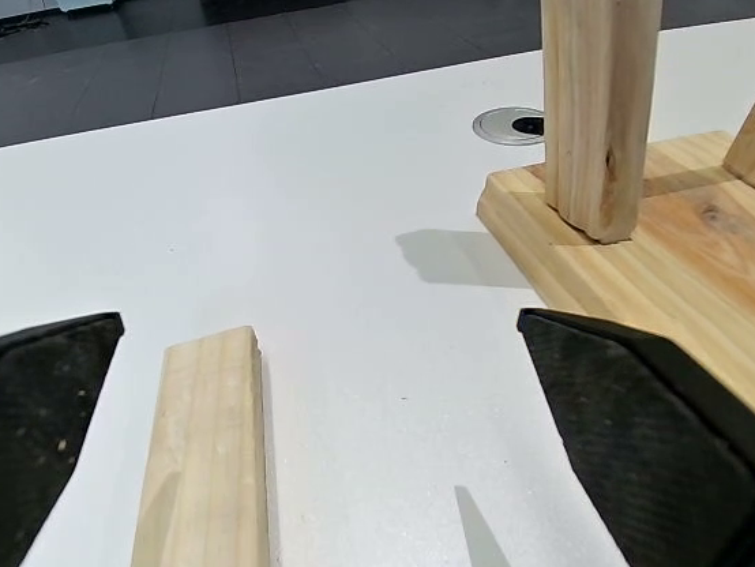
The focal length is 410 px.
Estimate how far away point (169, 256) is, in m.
0.26
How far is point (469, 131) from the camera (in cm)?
33.7
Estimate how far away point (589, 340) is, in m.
0.07
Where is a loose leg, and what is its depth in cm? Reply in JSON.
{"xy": [201, 488], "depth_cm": 13.2}
